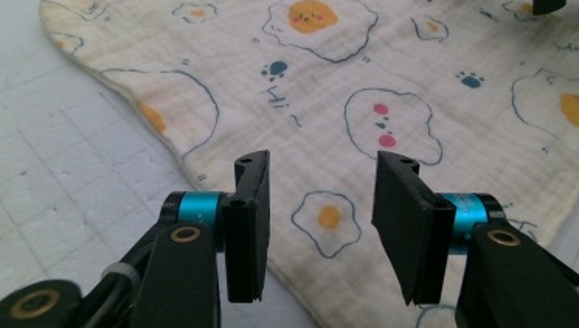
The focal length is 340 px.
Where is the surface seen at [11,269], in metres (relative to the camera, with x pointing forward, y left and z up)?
(0.118, 0.098, -0.037)

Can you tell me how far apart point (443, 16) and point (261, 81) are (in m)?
0.16

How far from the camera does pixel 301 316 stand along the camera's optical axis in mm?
117

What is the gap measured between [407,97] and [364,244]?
0.321ft

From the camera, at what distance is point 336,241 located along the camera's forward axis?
13.5cm

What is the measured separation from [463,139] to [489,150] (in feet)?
0.04

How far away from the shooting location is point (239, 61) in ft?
0.65

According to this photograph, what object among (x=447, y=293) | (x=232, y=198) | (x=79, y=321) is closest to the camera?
(x=79, y=321)

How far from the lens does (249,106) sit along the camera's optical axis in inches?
6.95

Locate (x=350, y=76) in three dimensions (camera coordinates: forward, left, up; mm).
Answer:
(198, -36, 51)

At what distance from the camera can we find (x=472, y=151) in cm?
17.1

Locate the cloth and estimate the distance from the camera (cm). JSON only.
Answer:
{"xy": [365, 62], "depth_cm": 20.8}

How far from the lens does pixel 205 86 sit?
0.600 feet

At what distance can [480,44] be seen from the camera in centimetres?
23.2

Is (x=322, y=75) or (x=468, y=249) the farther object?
(x=322, y=75)

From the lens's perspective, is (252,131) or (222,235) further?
(252,131)

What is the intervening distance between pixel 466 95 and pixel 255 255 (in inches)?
6.94

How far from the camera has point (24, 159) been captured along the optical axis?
0.478 feet
